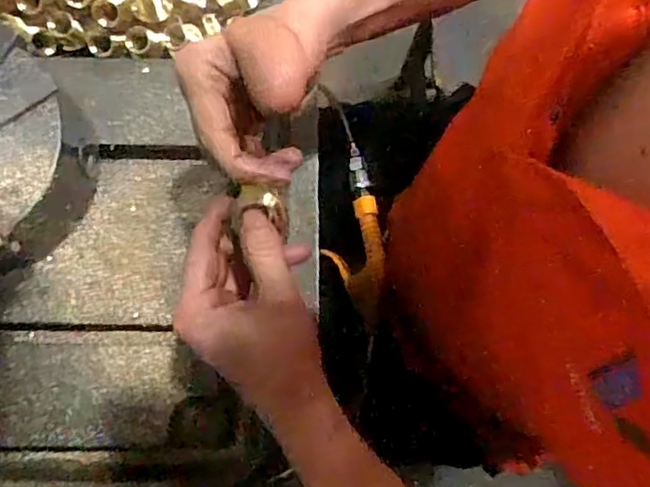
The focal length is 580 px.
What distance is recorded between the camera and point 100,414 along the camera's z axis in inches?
16.80

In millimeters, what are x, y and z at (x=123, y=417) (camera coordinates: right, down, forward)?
(-147, 127, 427)

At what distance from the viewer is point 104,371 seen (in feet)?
1.415

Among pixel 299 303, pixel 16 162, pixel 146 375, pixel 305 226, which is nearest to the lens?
pixel 299 303

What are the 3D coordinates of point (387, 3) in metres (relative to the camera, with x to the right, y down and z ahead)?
(0.039, -0.151, 0.364)

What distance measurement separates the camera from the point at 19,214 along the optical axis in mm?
383

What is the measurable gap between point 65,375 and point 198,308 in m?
0.191

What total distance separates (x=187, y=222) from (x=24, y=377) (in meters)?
0.164

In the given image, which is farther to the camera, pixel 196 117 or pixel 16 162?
pixel 16 162

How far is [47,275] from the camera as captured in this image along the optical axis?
1.464ft

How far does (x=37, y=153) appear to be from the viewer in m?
0.390

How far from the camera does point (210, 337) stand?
292 mm

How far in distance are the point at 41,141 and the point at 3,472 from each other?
25.1 cm

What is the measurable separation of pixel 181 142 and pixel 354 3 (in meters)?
0.189

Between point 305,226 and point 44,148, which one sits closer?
point 44,148

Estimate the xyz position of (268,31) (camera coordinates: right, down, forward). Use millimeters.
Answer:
(-30, -111, 304)

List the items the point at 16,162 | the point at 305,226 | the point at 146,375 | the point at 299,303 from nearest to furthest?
1. the point at 299,303
2. the point at 16,162
3. the point at 146,375
4. the point at 305,226

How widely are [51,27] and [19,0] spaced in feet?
0.092

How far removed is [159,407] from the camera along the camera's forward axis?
16.87 inches

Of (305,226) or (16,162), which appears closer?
(16,162)

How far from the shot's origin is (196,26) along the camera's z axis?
0.485m

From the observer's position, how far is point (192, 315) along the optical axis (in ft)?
0.974

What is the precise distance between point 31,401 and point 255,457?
170 mm
